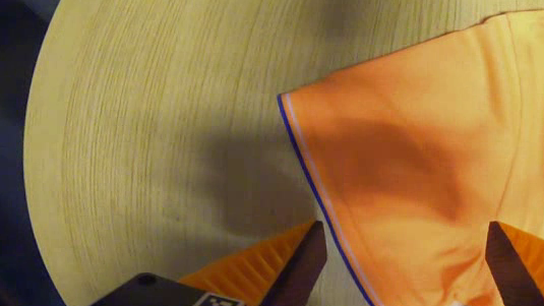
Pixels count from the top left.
viewer distance to the spot at (542, 294) (inches):
3
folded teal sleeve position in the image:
not in the image
pixel of the wooden table:
(163, 55)
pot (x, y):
not in the image
